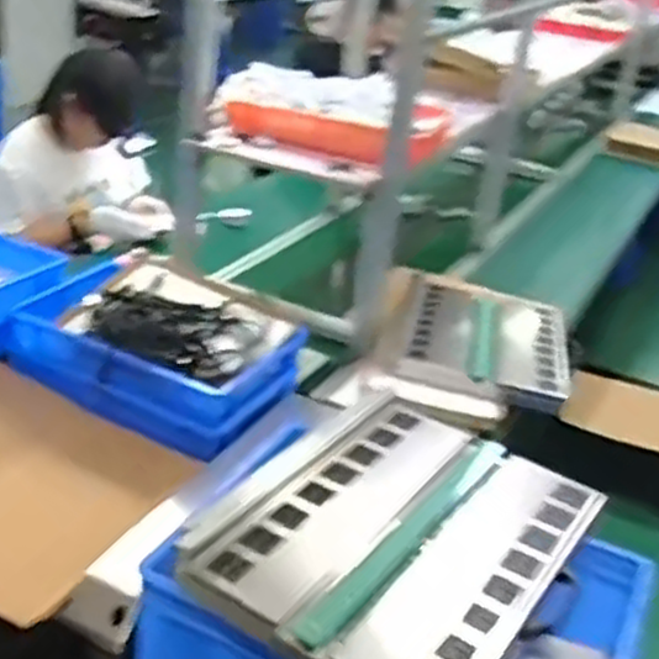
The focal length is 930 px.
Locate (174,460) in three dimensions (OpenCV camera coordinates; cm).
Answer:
(-24.5, 20.8, 145.2)

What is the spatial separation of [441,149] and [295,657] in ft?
3.762

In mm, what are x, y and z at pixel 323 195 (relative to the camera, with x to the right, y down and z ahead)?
(-17, -370, 2571)

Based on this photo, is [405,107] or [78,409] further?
[405,107]

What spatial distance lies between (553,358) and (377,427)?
0.686 meters

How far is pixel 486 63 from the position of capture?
2441mm

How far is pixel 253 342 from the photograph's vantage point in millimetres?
1549

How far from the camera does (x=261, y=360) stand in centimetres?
155.4

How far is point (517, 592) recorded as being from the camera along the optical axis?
1070 mm

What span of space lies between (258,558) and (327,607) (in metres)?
0.098

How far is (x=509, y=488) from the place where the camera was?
125.9 cm

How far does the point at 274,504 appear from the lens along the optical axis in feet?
3.658

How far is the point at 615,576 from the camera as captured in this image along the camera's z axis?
124.4 centimetres

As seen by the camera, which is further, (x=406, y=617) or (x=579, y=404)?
(x=579, y=404)

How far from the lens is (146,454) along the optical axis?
4.740 feet

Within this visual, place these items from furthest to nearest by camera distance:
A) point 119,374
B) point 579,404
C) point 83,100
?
point 579,404 → point 83,100 → point 119,374

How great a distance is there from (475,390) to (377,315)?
24.4 cm

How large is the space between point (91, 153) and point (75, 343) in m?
0.957

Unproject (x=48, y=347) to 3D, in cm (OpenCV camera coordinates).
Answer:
(-45.5, 2.9, 147.0)

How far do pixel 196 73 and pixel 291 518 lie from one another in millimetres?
1046

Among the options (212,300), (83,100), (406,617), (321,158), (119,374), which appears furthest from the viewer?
(83,100)

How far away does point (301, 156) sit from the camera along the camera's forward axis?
1764 millimetres

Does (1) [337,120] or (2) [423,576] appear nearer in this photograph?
(2) [423,576]
